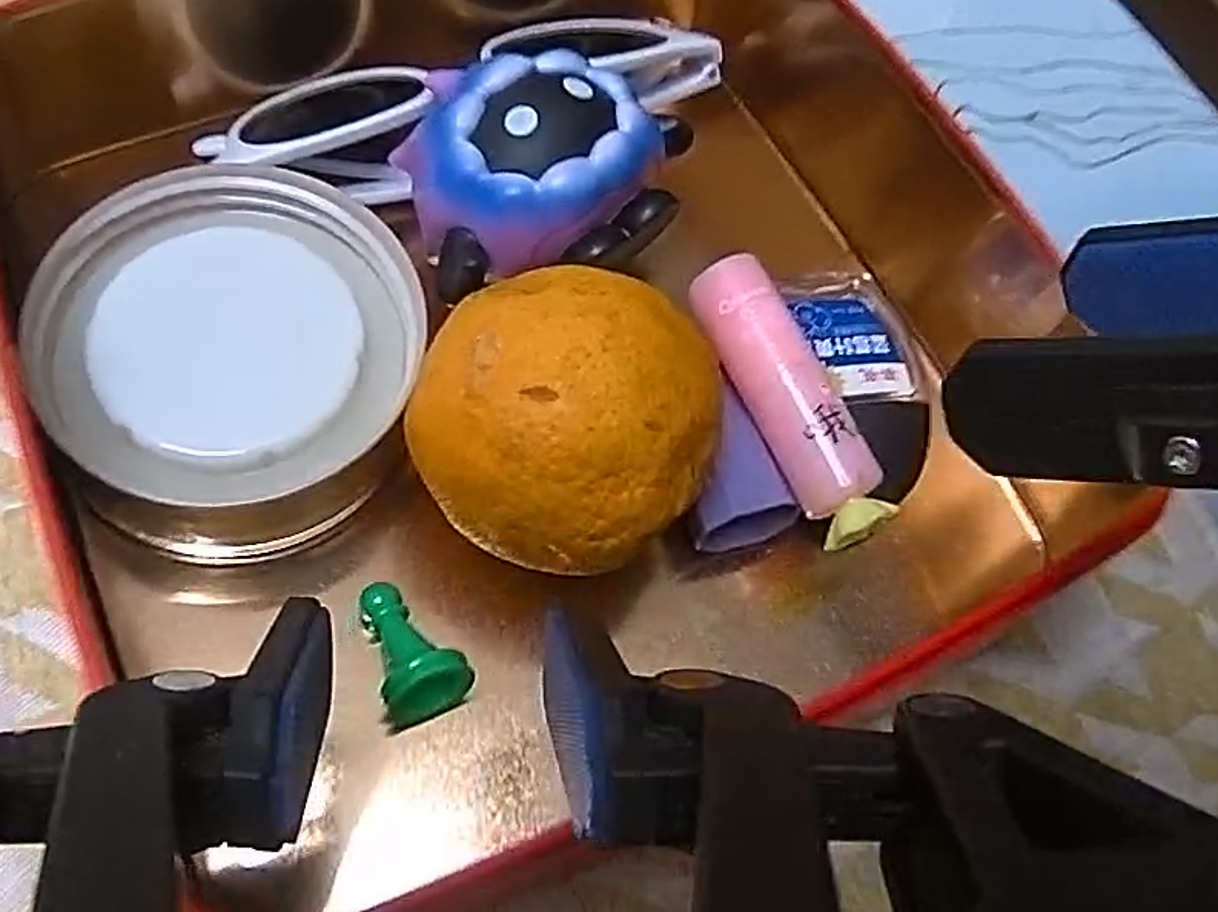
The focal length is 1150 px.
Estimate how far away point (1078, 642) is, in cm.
21.9
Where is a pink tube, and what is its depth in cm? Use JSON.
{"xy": [802, 419], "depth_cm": 20.7}
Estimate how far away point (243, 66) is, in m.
0.257
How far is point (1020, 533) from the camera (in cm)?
22.5
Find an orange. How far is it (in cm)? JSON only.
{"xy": [564, 413], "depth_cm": 17.8}
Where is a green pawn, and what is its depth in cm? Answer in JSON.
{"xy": [427, 676], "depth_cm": 19.0}
